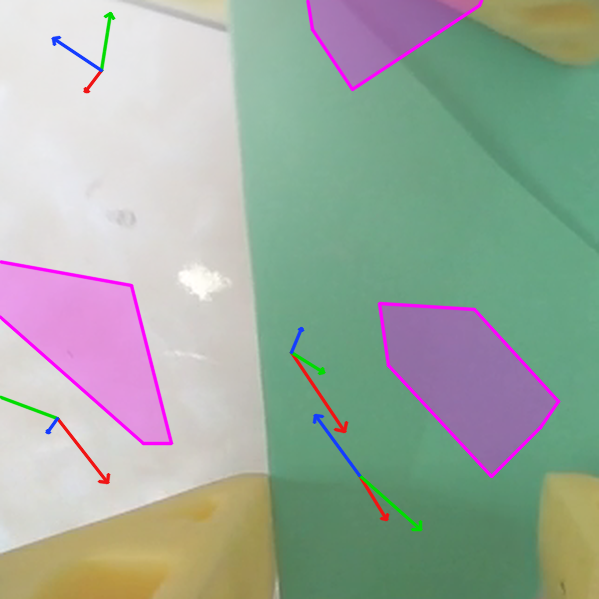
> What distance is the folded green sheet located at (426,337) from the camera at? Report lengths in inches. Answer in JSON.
{"result_in": 4.2}
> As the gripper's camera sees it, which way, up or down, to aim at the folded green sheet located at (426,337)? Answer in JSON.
{"result": "up"}
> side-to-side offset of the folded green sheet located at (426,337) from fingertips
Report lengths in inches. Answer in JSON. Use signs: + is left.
{"left_in": -0.1}
